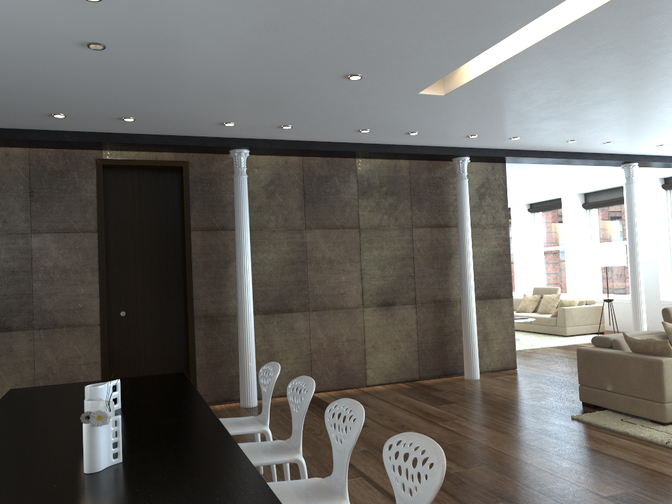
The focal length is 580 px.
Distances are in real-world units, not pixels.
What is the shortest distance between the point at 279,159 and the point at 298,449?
14.4ft

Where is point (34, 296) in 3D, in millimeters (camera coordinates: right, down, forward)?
(-3141, 468, 6062)

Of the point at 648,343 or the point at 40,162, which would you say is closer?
the point at 648,343

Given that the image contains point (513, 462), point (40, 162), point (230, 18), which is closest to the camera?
point (230, 18)

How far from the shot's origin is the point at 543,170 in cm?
966

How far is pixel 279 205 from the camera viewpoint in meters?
7.04

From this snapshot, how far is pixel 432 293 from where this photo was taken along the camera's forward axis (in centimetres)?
771

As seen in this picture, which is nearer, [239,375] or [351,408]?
[351,408]

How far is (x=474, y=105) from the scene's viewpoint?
557 cm

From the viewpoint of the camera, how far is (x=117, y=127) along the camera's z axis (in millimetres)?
5815

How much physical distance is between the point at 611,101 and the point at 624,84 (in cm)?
54

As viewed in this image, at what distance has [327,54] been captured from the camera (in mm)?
4109

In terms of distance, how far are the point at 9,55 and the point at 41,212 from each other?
2579mm

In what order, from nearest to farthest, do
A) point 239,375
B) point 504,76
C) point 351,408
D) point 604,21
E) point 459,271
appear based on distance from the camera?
point 351,408 < point 604,21 < point 504,76 < point 239,375 < point 459,271

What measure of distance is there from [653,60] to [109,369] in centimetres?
605

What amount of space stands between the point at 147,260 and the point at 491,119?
13.6 feet

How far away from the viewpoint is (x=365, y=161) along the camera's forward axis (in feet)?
24.5

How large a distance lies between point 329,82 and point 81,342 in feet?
12.6

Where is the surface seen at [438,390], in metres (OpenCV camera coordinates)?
(1.23, 1.65, 6.96)

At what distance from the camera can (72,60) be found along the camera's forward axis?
4.02 metres

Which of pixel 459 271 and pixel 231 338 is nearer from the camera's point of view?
pixel 231 338

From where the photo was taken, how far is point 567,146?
774cm

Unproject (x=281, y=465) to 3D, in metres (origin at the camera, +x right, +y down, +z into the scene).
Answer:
(-0.42, 1.63, 4.45)
